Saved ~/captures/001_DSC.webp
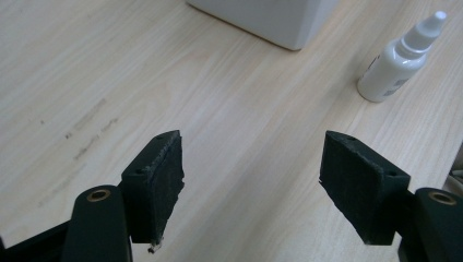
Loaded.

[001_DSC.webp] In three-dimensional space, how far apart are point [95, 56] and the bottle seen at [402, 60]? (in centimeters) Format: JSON {"estimate_cm": 28.8}
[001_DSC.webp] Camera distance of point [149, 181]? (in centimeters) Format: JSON {"estimate_cm": 6.9}
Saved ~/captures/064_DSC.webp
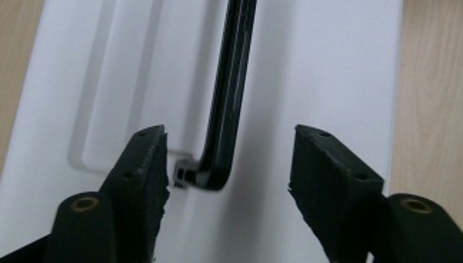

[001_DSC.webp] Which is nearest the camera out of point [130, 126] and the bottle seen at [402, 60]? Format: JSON {"estimate": "bottle seen at [402, 60]"}
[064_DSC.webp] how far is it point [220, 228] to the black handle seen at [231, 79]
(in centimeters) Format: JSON {"estimate_cm": 6.4}
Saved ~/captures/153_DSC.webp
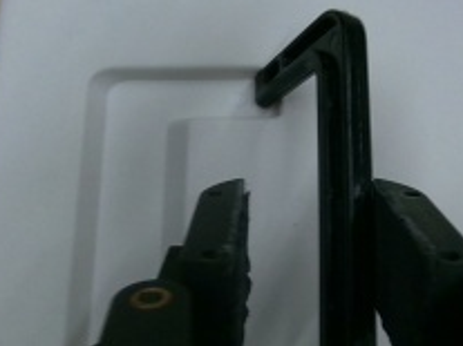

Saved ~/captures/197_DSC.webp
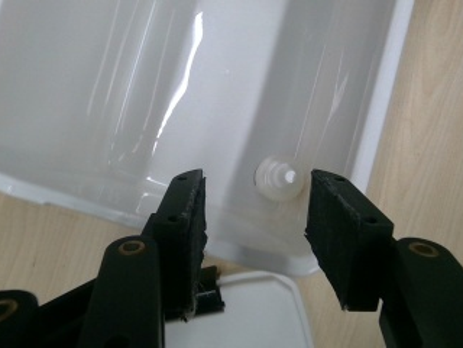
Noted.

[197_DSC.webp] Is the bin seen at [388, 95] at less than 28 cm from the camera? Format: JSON {"estimate": true}
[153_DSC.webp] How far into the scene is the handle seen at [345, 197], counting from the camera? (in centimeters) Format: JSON {"estimate_cm": 8.6}
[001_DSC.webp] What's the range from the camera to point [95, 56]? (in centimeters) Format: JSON {"estimate_cm": 25.7}
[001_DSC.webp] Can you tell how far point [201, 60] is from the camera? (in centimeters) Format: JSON {"estimate_cm": 24.7}
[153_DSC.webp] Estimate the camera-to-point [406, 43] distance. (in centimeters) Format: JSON {"estimate_cm": 14.7}
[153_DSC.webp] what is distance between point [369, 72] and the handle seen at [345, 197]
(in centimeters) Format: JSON {"estimate_cm": 7.3}
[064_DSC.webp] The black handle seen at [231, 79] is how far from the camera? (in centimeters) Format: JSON {"estimate_cm": 11.2}
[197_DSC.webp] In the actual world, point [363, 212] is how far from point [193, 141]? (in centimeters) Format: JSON {"estimate_cm": 19.6}
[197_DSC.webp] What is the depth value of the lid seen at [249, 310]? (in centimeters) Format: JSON {"estimate_cm": 22.3}
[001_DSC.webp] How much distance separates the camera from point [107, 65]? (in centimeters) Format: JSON {"estimate_cm": 25.1}
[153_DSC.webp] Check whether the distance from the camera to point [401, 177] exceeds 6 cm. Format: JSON {"estimate": true}
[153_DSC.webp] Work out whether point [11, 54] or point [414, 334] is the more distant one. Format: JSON {"estimate": "point [11, 54]"}
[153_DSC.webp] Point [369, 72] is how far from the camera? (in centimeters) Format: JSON {"estimate_cm": 14.6}
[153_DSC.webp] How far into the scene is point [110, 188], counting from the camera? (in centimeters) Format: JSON {"estimate_cm": 14.9}
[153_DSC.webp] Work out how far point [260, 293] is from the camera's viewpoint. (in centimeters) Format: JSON {"estimate_cm": 13.7}
